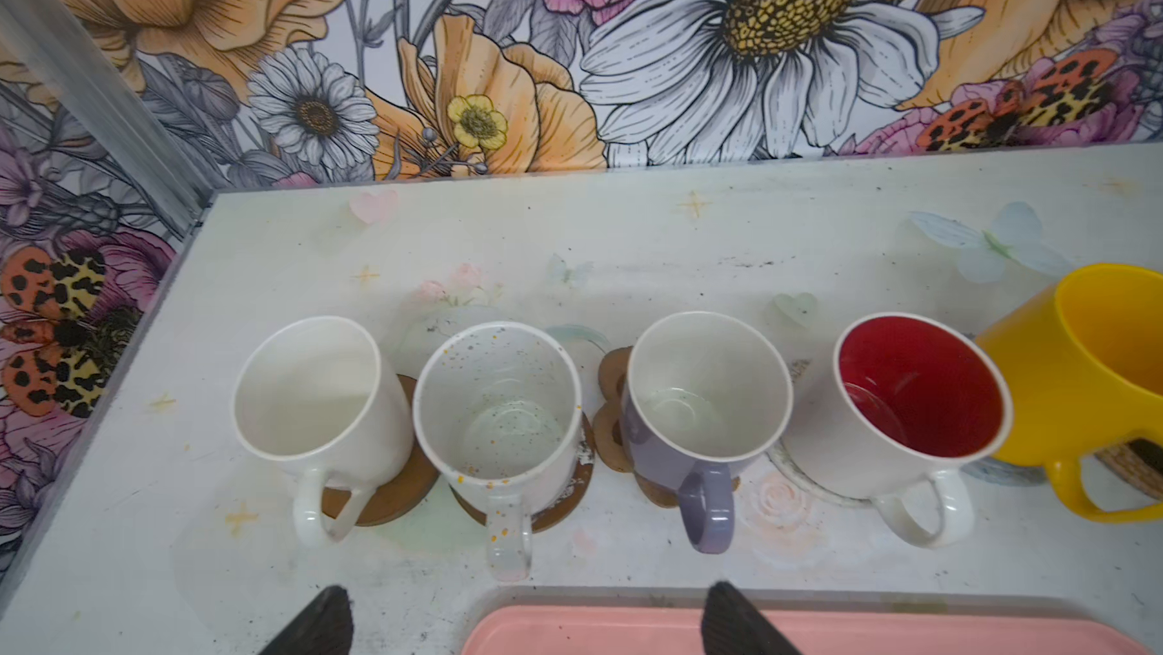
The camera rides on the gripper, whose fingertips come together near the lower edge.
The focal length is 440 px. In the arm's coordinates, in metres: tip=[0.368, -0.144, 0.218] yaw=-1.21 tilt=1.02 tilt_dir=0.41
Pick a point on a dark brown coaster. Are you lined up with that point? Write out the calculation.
Dark brown coaster: pixel (405, 489)
Where the gripper would land if lowered vertically: (550, 641)
Error right in the image ≈ -0.099 m
Error up in the image ≈ 0.086 m
Image right, in the arm's axes = (cos(yaw), sin(yaw)) = (cos(-1.21), sin(-1.21)) = (0.353, -0.936)
Image up, in the arm's axes = (-sin(yaw), cos(yaw)) = (0.936, 0.353)
Move = error right · image right + error up · image up = -0.099 · (0.353, -0.936) + 0.086 · (0.936, 0.353) = (0.046, 0.123) m
New position = tip + move = (0.368, -0.144) + (0.046, 0.123) = (0.414, -0.021) m
Distance to move = √(0.046² + 0.123²) = 0.131 m
Lined up (within 0.02 m)? 0.131 ≥ 0.02, so no
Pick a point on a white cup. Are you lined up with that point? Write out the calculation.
White cup: pixel (293, 420)
Where the gripper would land if lowered vertically: (550, 641)
Error right in the image ≈ -0.155 m
Error up in the image ≈ 0.112 m
Image right, in the arm's axes = (cos(yaw), sin(yaw)) = (cos(-1.21), sin(-1.21)) = (0.353, -0.936)
Image up, in the arm's axes = (-sin(yaw), cos(yaw)) = (0.936, 0.353)
Move = error right · image right + error up · image up = -0.155 · (0.353, -0.936) + 0.112 · (0.936, 0.353) = (0.050, 0.185) m
New position = tip + move = (0.368, -0.144) + (0.050, 0.185) = (0.418, 0.041) m
Distance to move = √(0.050² + 0.185²) = 0.192 m
Lined up (within 0.02 m)? 0.192 ≥ 0.02, so no
